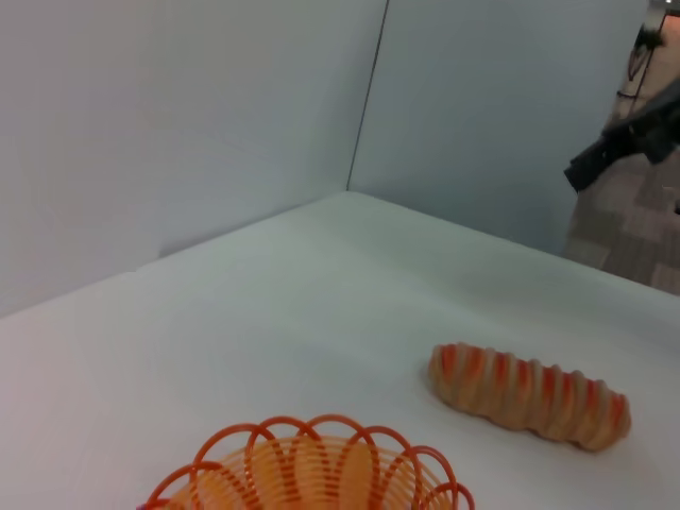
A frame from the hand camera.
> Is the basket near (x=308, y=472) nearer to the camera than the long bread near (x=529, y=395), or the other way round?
the basket
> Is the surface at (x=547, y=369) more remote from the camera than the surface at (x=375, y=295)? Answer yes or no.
no
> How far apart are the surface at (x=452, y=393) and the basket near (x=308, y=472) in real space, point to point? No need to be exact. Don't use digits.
fifteen centimetres
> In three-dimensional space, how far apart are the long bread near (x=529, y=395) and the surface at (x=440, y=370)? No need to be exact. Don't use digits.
six centimetres
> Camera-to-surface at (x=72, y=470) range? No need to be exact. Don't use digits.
thirty-four centimetres
